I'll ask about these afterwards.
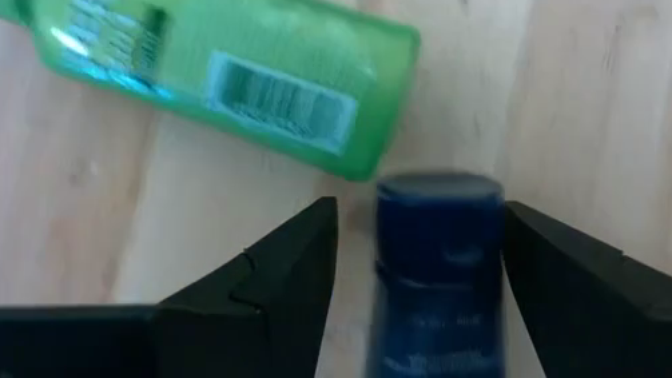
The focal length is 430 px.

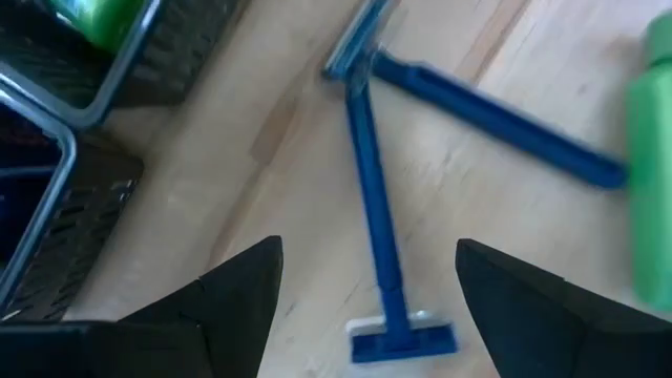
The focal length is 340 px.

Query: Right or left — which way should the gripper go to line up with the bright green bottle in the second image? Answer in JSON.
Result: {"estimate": "right"}
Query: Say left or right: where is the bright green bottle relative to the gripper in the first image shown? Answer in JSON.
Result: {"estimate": "left"}
